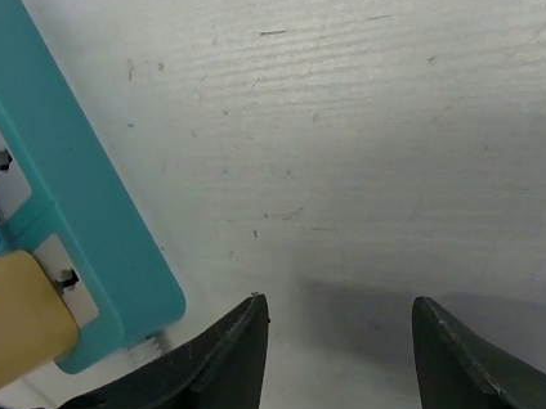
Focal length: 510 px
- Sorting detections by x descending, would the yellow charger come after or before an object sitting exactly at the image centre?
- after
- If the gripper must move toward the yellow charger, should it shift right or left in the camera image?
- left
